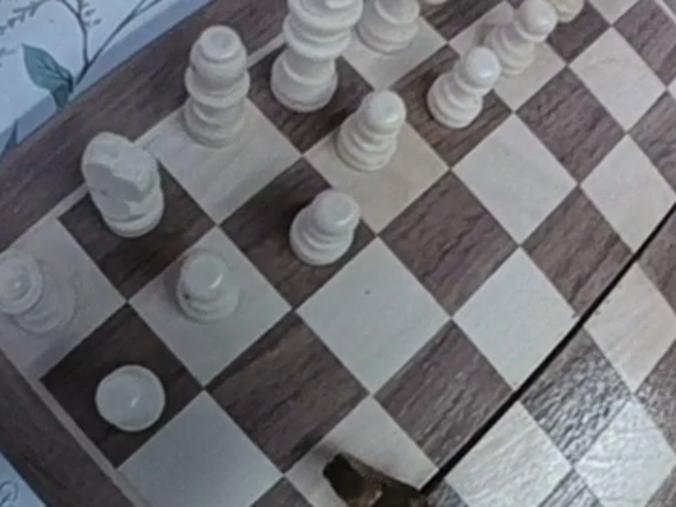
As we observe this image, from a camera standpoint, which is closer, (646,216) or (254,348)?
(254,348)

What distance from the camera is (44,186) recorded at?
6.24 inches

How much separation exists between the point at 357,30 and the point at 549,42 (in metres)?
0.066

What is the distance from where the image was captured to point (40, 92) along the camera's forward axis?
0.188 meters

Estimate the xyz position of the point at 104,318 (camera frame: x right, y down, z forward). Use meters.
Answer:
(-0.059, 0.016, 0.154)

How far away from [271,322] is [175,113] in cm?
6.3

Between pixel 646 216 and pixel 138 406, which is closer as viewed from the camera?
pixel 138 406

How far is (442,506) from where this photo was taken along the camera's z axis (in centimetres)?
16.0

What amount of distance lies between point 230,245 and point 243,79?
0.043m

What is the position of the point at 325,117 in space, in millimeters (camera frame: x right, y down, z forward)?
(-3, -38, 177)

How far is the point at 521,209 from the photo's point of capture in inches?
7.21

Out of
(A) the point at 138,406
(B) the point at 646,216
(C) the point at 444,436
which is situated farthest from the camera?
(B) the point at 646,216

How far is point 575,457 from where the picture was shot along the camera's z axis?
17.1 cm

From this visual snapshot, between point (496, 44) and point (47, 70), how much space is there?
0.467 feet

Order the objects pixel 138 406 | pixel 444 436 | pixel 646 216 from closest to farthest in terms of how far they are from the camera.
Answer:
pixel 138 406, pixel 444 436, pixel 646 216

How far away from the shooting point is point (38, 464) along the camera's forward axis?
14.3 cm

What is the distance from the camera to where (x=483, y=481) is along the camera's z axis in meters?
0.164

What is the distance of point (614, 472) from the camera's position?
6.81 inches

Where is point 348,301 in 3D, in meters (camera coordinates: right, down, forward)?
(0.003, 0.012, 0.167)

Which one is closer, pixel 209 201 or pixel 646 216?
pixel 209 201

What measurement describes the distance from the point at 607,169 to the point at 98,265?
155mm

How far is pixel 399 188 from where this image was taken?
177mm

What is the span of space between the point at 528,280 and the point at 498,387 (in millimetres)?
32
